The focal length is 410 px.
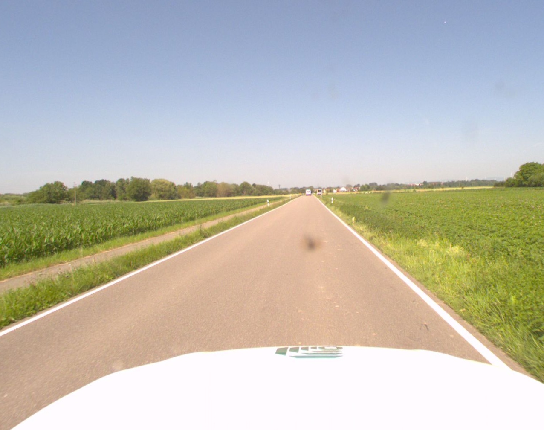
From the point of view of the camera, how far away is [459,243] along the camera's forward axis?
997cm

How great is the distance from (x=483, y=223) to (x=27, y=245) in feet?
55.8

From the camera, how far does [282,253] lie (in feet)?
35.0

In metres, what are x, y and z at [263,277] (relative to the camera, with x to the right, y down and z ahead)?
(-0.13, 1.10, 7.67)

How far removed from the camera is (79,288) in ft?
25.6

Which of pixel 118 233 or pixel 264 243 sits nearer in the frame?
pixel 264 243

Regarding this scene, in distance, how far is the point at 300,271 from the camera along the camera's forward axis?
797cm

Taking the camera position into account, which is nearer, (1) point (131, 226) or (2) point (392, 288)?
(2) point (392, 288)

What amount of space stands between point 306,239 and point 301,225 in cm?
623

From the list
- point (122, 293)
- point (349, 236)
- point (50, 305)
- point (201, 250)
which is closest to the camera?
point (50, 305)

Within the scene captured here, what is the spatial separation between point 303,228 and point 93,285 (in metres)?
10.8

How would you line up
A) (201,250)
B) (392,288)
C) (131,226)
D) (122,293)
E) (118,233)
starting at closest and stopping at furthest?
(392,288) → (122,293) → (201,250) → (118,233) → (131,226)

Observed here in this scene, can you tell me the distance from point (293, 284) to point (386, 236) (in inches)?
226

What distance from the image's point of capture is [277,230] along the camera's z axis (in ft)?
58.0

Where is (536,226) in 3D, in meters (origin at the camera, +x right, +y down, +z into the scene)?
(9.19, 0.40, 13.69)

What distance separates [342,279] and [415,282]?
4.01 feet

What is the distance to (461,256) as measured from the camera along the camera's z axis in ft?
27.1

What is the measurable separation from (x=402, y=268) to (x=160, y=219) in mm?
22846

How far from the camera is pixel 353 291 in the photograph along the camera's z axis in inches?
249

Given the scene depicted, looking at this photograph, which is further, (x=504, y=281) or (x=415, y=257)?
(x=415, y=257)

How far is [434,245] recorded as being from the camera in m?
9.45

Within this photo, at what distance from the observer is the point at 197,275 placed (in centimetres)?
845

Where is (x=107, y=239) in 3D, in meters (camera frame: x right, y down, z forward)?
(-7.47, 1.09, 19.81)
